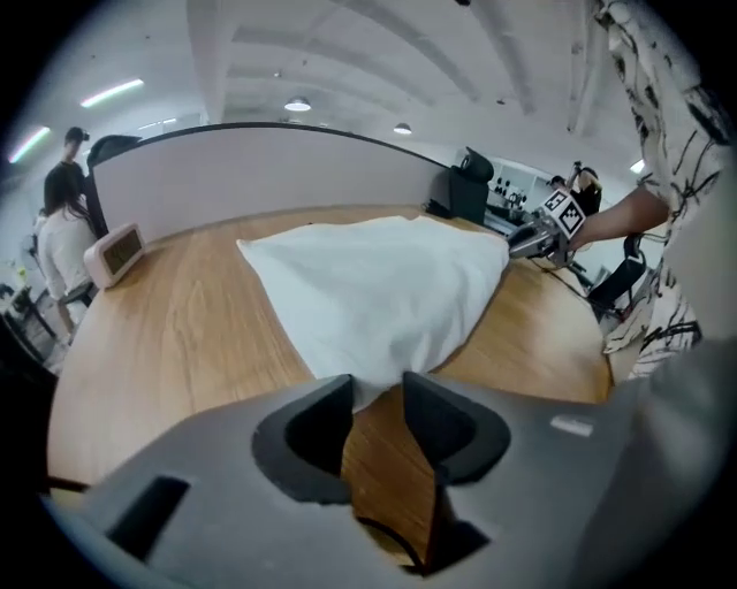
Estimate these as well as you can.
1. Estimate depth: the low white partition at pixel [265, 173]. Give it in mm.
369
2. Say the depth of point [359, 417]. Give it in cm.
9.7
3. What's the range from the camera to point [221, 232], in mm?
295
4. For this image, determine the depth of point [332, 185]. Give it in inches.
20.5
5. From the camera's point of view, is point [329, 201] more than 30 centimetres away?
Yes
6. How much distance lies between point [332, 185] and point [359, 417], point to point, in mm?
618
